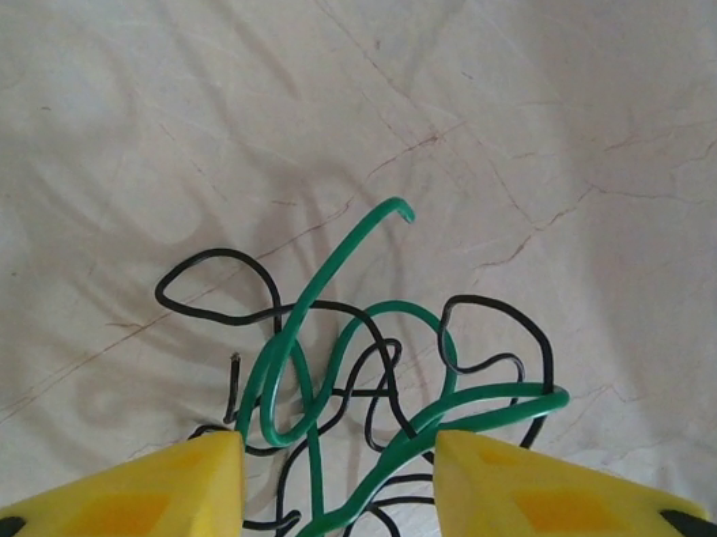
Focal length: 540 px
The spot at pixel (645, 392) is how far from the camera in millimeters? Digits only. -> 248
the depth at the spot at pixel (645, 253) in millimeters? Digits only. -> 233
Say the depth of the spot at pixel (434, 343). [millimeters] Digits only. -> 168
hey which is further back, the spot at pixel (585, 377) or the spot at pixel (263, 389) -> spot at pixel (585, 377)
I want to know how far the spot at pixel (4, 200) is from the spot at pixel (645, 253). [millimeters] Digits only. -> 234
Taking 300 millimeters as the threshold, is the spot at pixel (656, 235) beyond it from the camera? (Y/N) -> N
Quick one: depth of the spot at pixel (4, 200) in millimeters? Digits only. -> 98
Please compute the straight-line distance between the spot at pixel (656, 235) and the spot at pixel (585, 377). [millimeters] Digits only. -> 72
